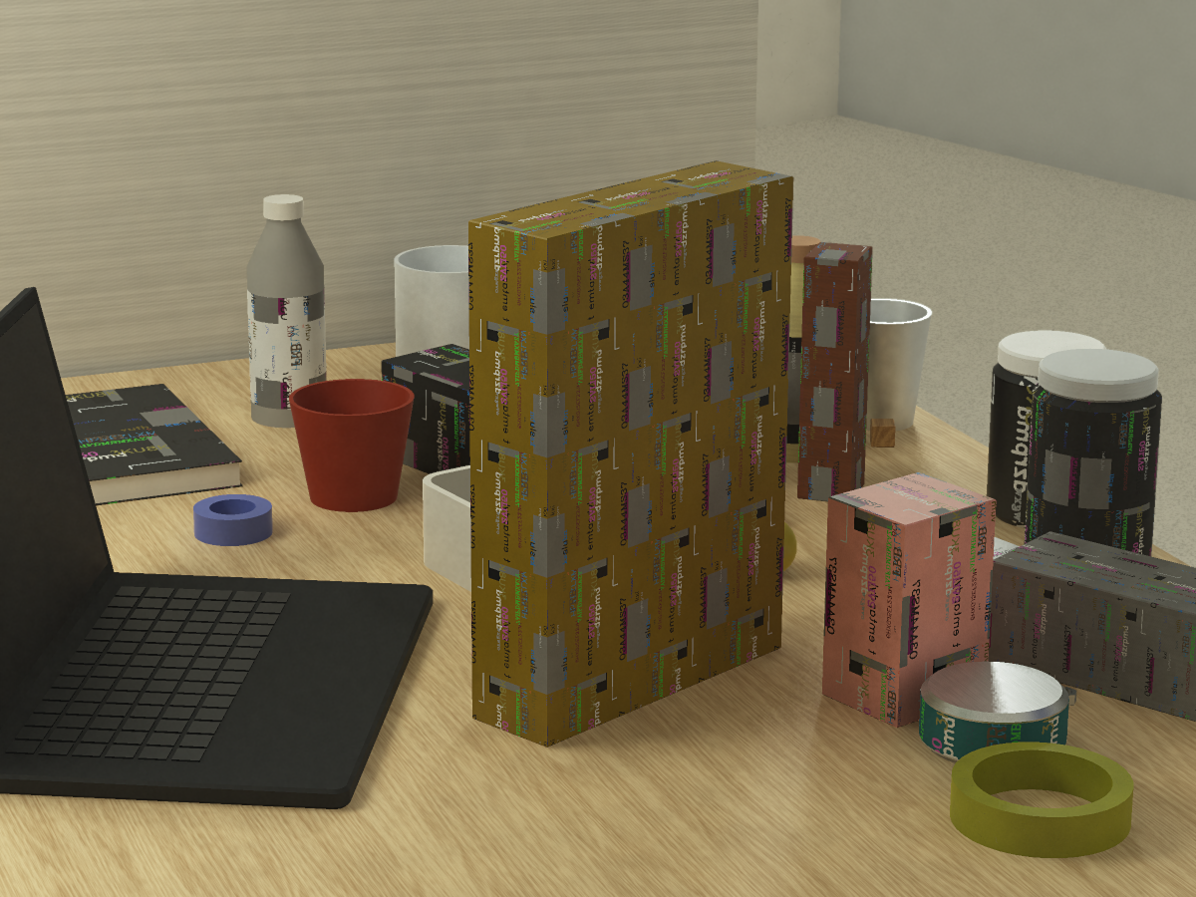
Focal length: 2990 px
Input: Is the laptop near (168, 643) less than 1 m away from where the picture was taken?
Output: Nope.
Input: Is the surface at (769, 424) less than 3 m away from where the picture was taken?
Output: Yep.
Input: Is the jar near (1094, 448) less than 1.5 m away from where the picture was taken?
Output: Nope.
